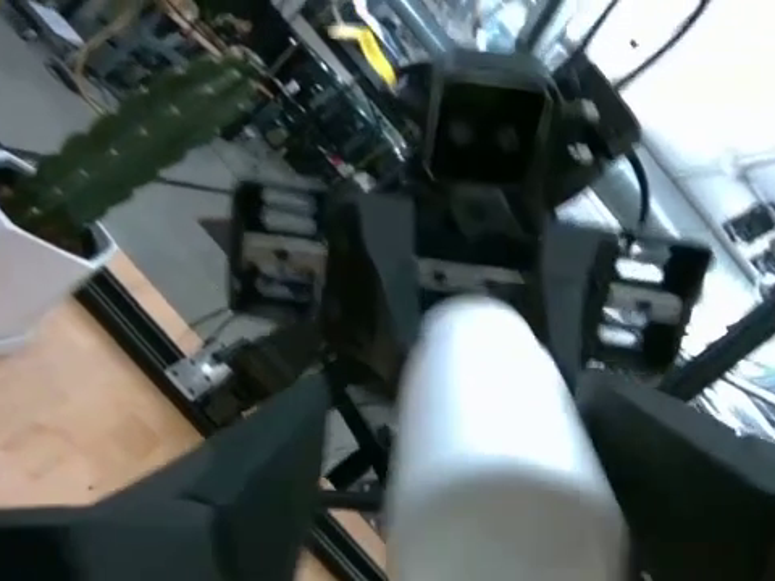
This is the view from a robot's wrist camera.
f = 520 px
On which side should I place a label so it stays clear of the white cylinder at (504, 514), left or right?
Left.

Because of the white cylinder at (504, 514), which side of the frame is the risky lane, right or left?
Right.

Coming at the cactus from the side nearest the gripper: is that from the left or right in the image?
Right.

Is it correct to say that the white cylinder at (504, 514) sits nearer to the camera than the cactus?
Yes.

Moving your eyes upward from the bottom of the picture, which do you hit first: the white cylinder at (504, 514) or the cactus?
The white cylinder.

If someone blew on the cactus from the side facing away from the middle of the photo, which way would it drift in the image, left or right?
Right.

